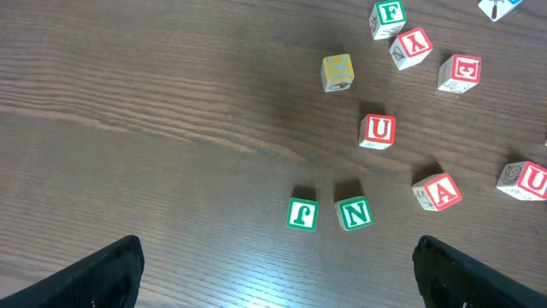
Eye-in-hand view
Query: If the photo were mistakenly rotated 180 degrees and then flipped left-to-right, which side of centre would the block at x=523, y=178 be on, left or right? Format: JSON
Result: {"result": "right"}
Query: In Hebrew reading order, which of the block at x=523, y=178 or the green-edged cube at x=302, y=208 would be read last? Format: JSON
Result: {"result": "the green-edged cube"}
